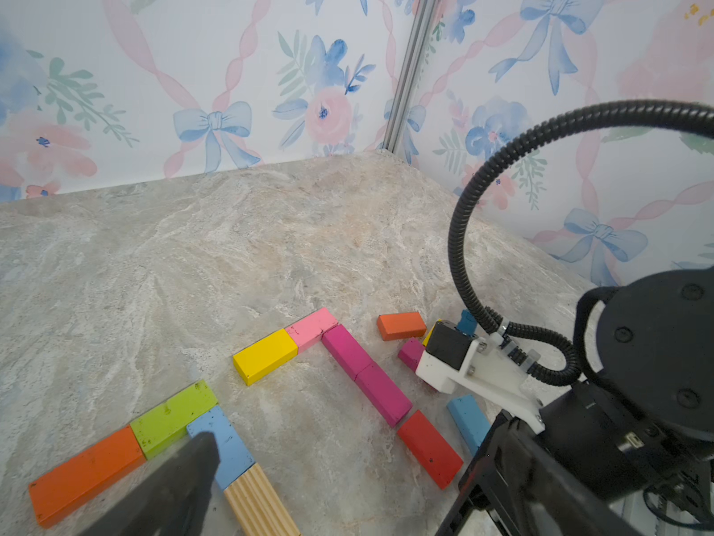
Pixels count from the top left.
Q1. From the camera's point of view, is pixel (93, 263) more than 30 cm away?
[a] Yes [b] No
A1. a

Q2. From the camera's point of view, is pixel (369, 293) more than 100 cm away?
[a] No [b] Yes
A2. a

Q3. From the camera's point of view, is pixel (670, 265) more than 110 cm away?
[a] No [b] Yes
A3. a

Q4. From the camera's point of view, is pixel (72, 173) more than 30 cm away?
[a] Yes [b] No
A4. a

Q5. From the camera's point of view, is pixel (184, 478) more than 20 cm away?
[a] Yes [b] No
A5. b

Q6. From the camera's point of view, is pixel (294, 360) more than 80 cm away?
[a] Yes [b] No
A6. b

